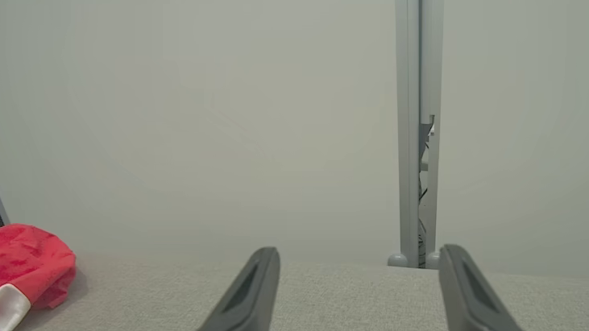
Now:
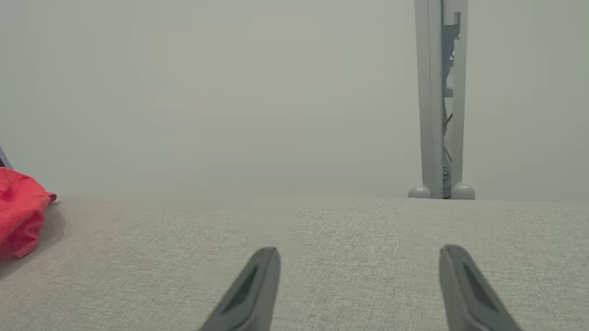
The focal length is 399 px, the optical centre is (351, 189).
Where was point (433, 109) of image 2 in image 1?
[410, 181]
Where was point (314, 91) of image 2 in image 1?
[308, 167]
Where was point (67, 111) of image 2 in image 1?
[73, 170]
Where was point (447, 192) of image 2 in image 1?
[422, 259]
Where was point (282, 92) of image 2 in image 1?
[279, 166]
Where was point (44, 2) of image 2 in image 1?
[69, 74]
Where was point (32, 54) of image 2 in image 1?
[48, 117]
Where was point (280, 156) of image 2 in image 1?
[273, 222]
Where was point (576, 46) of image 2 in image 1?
[529, 143]
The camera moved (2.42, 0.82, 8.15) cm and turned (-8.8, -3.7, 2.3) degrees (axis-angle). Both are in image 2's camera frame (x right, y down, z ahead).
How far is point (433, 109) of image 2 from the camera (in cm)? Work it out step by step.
Same point in image 1: (410, 181)
Lens distortion: small
With the camera's turn undone = (410, 181) rotated by (8.8, 3.7, -2.3) degrees = (436, 116)
Shift in y = 116 - 109 = 7 px, too small to triangulate
Depth by eye ≈ 63.4 cm
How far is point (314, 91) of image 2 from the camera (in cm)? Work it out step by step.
Same point in image 1: (308, 167)
Lens distortion: small
With the camera's turn undone = (308, 167) rotated by (8.8, 3.7, -2.3) degrees = (331, 106)
Shift in x = 331 - 314 = 17 px
Pixels from centre = 331 - 351 = -20 px
Depth = (focal length × move right - pixels from centre × move ahead) / shift = (399 × 2.42 - (-20) × 8.15) / 17 = (965.58 - (-163)) / 17 = 1128.58 / 17 = 66.4 cm
